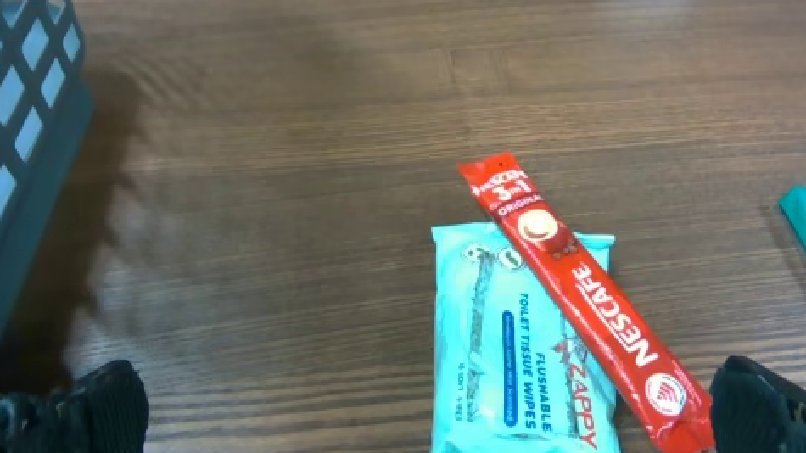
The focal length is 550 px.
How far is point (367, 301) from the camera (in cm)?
25.8
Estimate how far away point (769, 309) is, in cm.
26.2
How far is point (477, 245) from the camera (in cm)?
24.8
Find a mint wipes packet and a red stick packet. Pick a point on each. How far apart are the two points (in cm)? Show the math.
Mint wipes packet: pixel (525, 438), depth: about 18.8 cm
Red stick packet: pixel (669, 399), depth: about 19.8 cm
Difference in the image plane: about 5.5 cm
Depth difference = 19.8 - 18.8 = 1.0 cm
Distance = sqrt(difference in the image plane^2 + depth difference^2) = sqrt(5.5^2 + 1.0^2) = 5.6 cm
